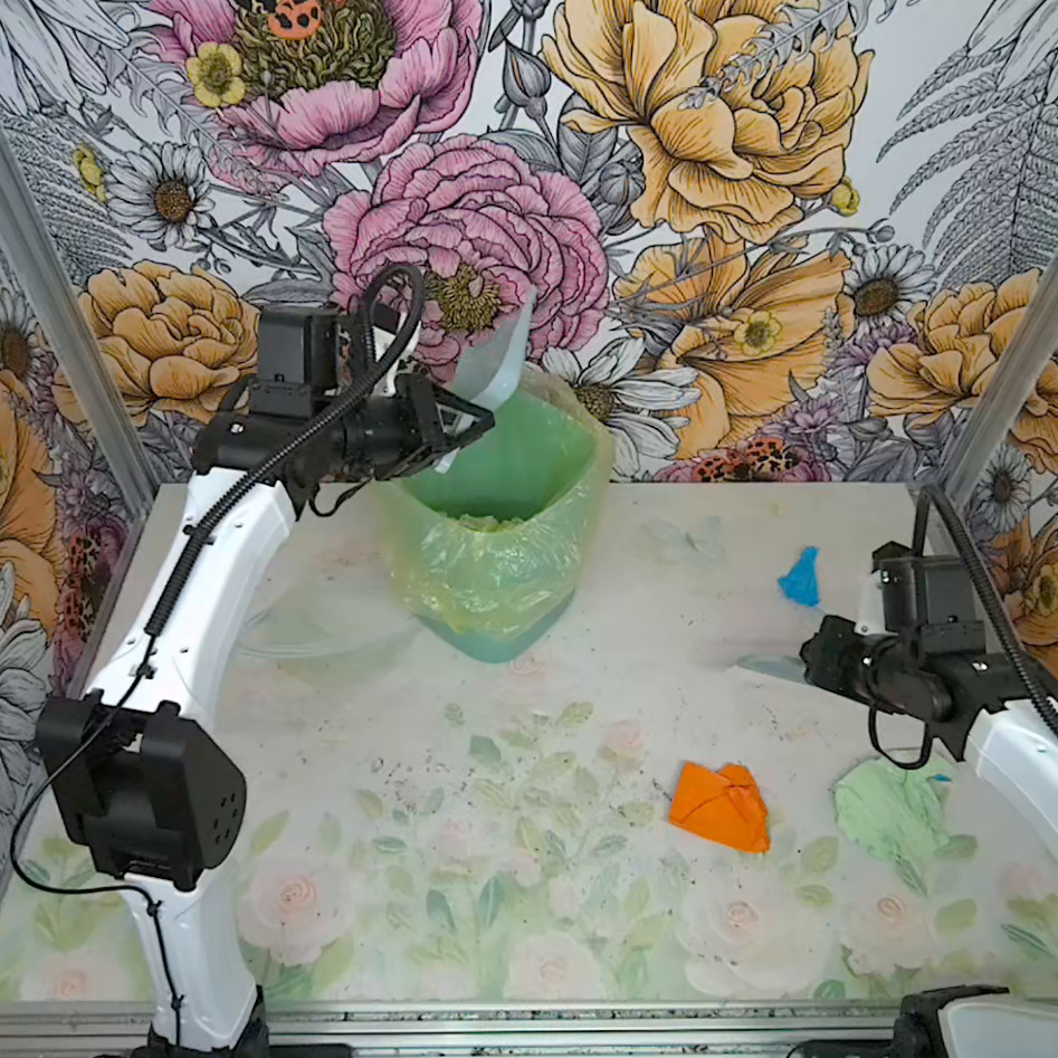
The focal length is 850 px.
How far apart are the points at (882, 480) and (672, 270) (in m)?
0.51
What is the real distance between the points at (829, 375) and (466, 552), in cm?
60.4
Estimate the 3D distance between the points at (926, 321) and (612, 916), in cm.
81.4
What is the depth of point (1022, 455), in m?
1.13
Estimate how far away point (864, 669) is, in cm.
72.6
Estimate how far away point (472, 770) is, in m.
0.95
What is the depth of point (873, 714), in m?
0.74
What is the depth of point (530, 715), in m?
1.00
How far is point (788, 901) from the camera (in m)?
0.86
